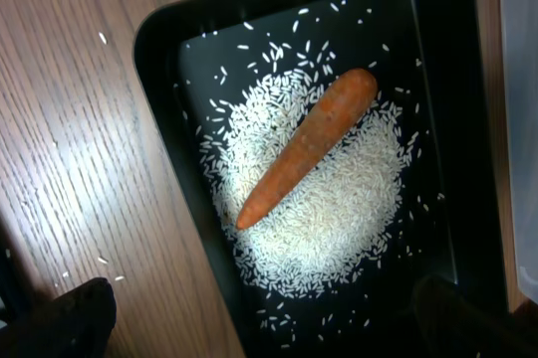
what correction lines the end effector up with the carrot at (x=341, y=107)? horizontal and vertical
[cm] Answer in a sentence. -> Relative to where the gripper currently aims, the carrot lies 4.8 cm right and 2.5 cm up.
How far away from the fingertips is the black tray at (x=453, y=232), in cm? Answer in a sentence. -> The distance from the fingertips to the black tray is 21.6 cm.
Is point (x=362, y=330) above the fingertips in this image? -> No.
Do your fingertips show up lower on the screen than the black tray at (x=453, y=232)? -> Yes.
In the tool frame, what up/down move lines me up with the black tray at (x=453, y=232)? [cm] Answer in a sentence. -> The up/down offset of the black tray at (x=453, y=232) from the tool axis, in gripper coordinates, is 7.5 cm down.
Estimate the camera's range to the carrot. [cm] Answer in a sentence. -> Judging by eye, the carrot is 19.4 cm from the camera.
